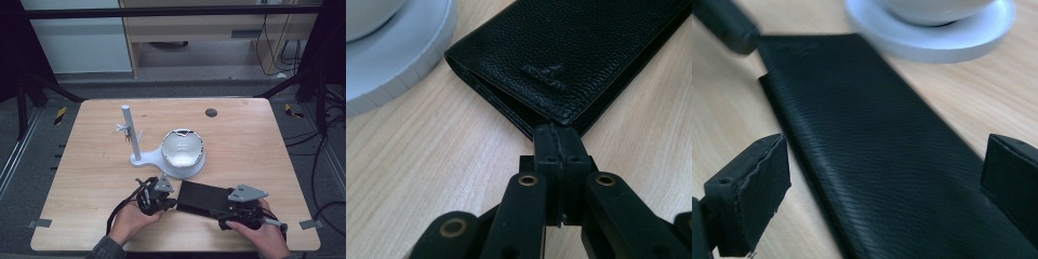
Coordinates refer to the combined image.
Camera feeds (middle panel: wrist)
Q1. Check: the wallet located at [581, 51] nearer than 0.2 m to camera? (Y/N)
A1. Y.

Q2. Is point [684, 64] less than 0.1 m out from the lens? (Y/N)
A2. N.

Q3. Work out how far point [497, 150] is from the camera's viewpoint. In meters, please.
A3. Approx. 0.136 m.

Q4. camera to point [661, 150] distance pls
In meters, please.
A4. Approx. 0.138 m.

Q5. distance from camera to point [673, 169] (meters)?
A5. Approx. 0.135 m.

